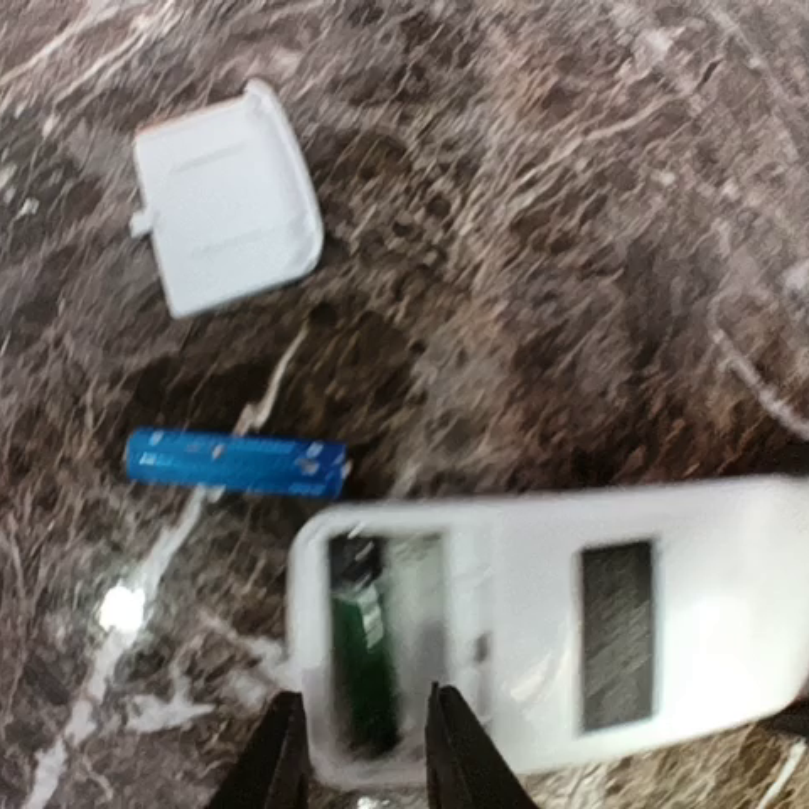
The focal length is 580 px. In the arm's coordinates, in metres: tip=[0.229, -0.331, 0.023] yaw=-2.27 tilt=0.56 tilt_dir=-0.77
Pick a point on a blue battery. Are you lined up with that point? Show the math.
Blue battery: at (295, 467)
Where the gripper would land: (368, 709)
Error right in the image ≈ -0.012 m
Error up in the image ≈ 0.044 m
Image right, in the arm's axes = (cos(yaw), sin(yaw)) = (cos(-2.27), sin(-2.27)) = (-0.644, -0.765)
Image up, in the arm's axes = (-sin(yaw), cos(yaw)) = (0.765, -0.644)
Move = error right × image right + error up × image up = -0.012 × (-0.644, -0.765) + 0.044 × (0.765, -0.644) = (0.041, -0.019) m
Goal = tip + move = (0.229, -0.331) + (0.041, -0.019) = (0.270, -0.350) m
Length of the move = √(0.041² + (-0.019)²) = 0.045 m
Lined up (within 0.02 m)? 0.045 ≥ 0.02, so no
